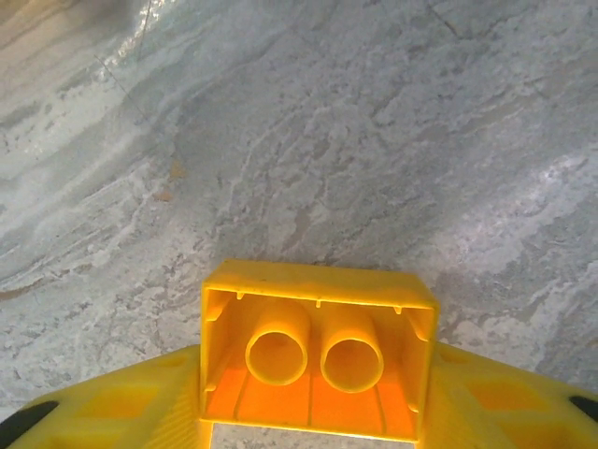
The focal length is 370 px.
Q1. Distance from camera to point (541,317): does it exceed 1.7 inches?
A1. Yes.

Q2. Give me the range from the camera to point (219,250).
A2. I'd estimate 0.097 metres.

